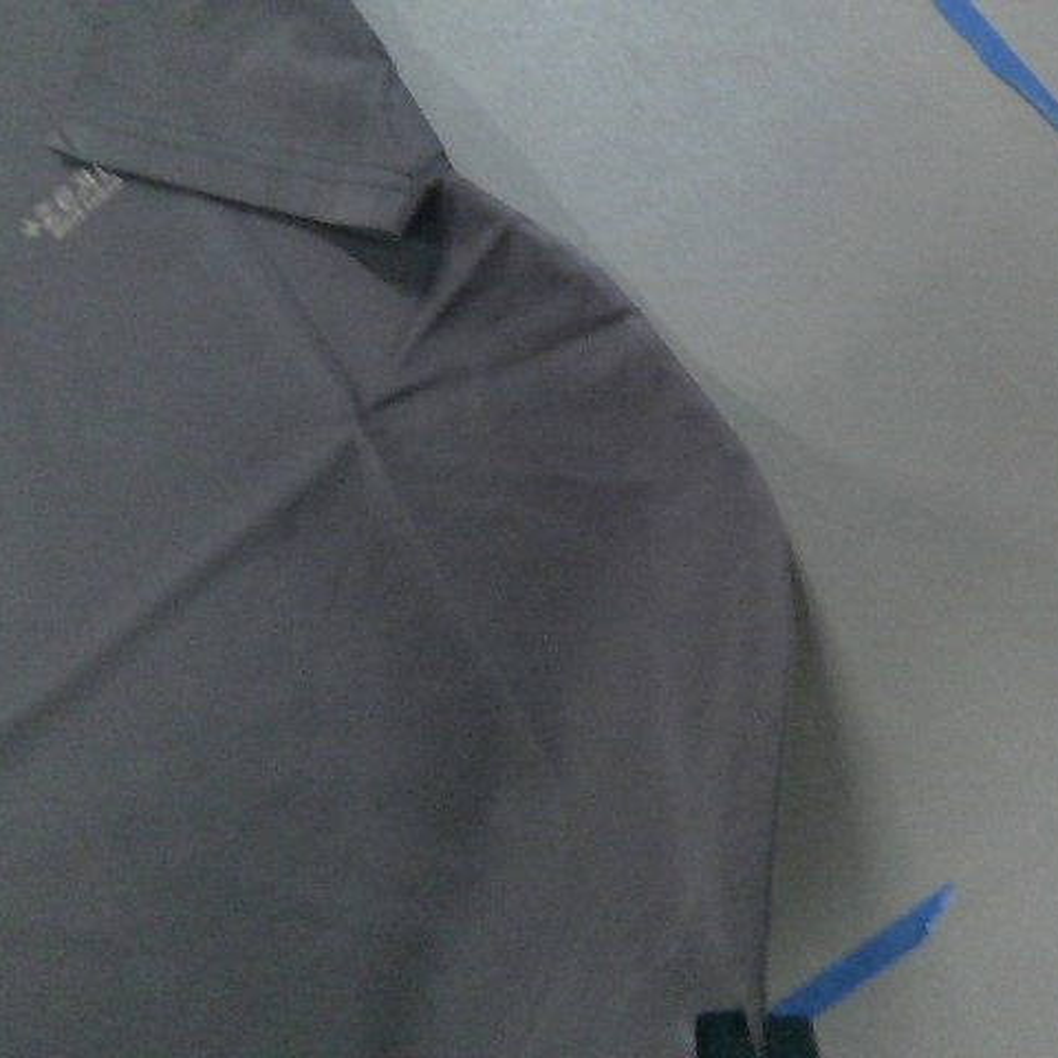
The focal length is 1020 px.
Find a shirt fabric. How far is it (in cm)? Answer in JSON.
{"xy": [380, 583], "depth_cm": 32.9}
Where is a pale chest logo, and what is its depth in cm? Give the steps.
Position in the image: (80, 197)
Edge pixels: (26, 238), (110, 173)
Span in pixels = √((110 − 26)² + (238 − 173)²) = 106 px
Real span ≈ 3.7 cm
Distance from the camera = focal length × real span / span in pixels = 1020 × 3.7 / 106 = 35.6 cm
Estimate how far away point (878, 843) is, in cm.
32.9
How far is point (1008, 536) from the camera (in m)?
0.333
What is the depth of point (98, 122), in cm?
36.1
